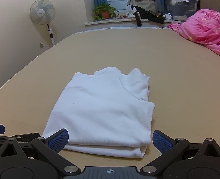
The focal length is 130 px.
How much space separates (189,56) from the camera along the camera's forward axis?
68.1cm

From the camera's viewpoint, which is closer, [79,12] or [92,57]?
[92,57]

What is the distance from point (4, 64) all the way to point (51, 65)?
1295 millimetres

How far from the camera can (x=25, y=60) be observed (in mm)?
1798

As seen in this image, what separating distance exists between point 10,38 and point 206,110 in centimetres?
220.8

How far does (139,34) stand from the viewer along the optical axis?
1.16m

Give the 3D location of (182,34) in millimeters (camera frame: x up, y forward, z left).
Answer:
(555, 1087, -707)

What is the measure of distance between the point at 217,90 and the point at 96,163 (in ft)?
1.65

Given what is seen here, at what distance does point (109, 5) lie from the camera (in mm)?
2258

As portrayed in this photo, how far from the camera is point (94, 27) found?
7.150 feet

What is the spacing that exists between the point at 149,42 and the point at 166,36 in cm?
31.2

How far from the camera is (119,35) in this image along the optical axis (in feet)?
3.90

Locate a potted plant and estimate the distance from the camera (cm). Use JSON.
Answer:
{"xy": [104, 13], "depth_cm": 230.8}

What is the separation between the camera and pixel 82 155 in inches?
10.81

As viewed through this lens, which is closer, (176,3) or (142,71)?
(142,71)

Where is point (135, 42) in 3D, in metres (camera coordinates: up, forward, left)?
(0.347, 0.933, -0.185)

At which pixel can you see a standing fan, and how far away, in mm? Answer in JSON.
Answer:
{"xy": [43, 15], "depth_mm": 1745}

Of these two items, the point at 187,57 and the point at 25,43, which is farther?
the point at 25,43

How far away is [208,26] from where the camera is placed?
78.4cm

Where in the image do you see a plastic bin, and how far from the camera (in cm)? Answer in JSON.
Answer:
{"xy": [181, 6], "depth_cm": 173.0}
